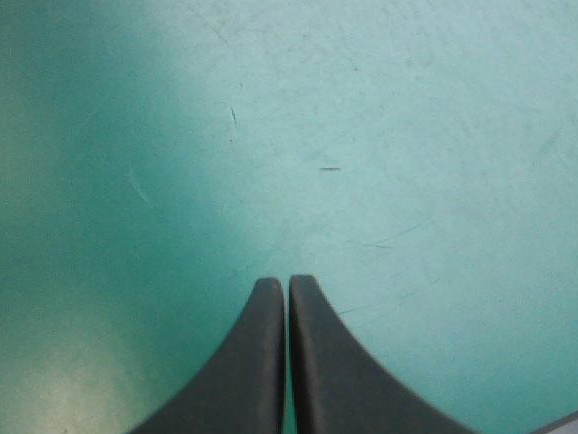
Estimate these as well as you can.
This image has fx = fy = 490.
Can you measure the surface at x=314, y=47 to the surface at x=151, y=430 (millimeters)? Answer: 196 millimeters
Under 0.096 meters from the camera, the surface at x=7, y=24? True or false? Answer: False
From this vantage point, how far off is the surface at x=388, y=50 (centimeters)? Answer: 22.7 centimeters
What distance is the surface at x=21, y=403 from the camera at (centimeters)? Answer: 19.7 centimeters
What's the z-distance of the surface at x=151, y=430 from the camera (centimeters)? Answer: 6.4 centimeters
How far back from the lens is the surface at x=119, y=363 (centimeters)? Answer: 20.0 centimeters
